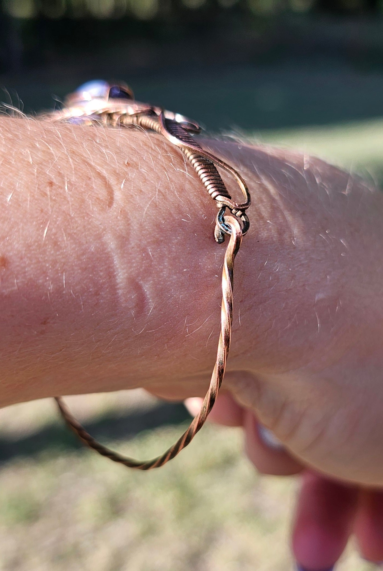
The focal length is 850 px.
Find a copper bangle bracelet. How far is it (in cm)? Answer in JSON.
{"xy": [205, 167], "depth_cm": 12.2}
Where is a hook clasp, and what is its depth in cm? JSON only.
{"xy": [225, 227], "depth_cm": 11.7}
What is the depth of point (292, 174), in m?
0.138
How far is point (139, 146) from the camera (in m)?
0.126
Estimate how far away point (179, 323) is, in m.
0.121
